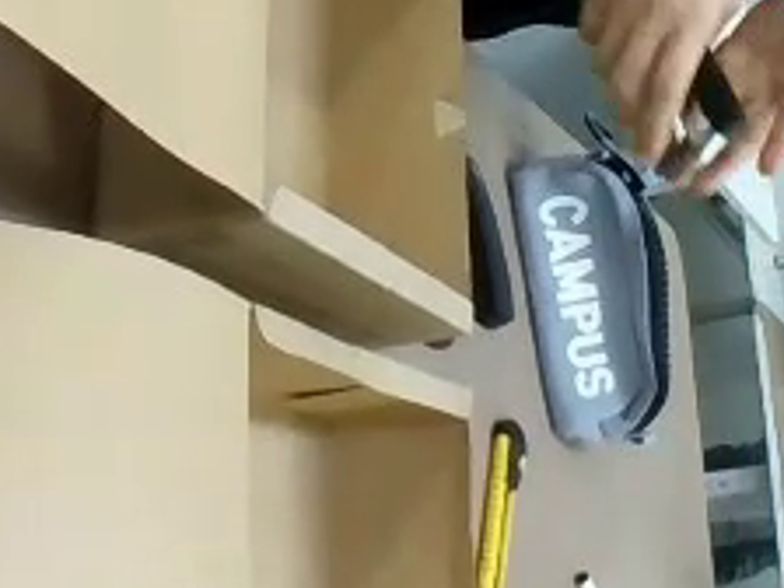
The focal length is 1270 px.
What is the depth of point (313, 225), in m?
0.482
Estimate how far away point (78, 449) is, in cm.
35.1
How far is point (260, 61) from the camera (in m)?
0.474
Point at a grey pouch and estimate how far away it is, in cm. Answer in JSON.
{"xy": [596, 271], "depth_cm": 95.2}
